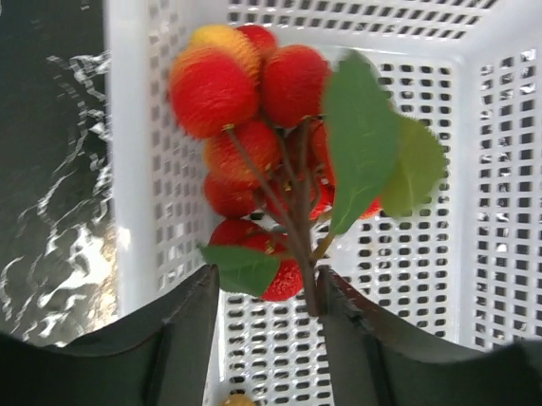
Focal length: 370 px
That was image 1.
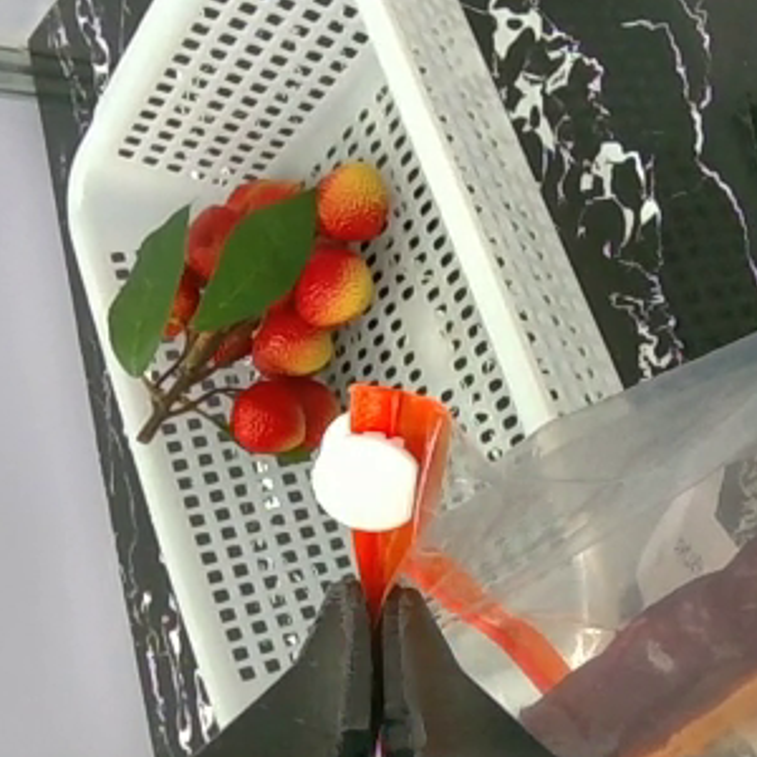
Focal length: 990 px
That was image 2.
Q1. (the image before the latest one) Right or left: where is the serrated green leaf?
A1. Right.

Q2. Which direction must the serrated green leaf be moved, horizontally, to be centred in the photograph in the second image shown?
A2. Right.

